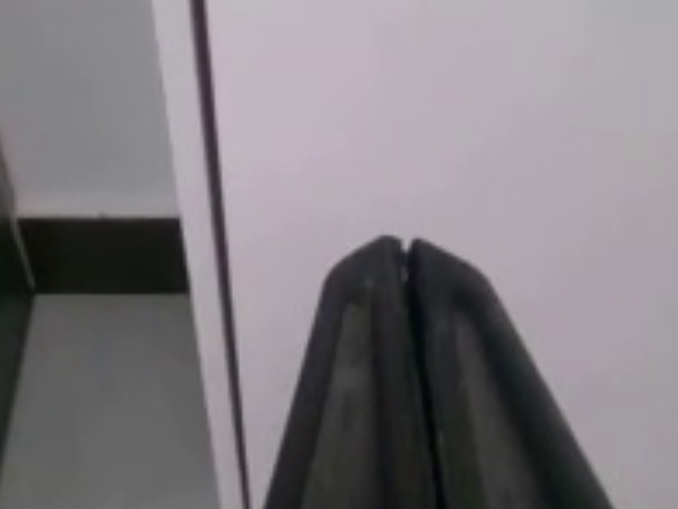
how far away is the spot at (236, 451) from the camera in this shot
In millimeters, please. The spot at (236, 451) sits about 522 millimeters away.
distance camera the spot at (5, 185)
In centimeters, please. About 75.7 centimeters.
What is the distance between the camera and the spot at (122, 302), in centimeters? Maybe 82.9 centimeters.
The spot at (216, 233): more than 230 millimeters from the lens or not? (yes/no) yes
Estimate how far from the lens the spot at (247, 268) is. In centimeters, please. I'd say 42.5 centimeters.
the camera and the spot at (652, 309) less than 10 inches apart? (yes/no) no
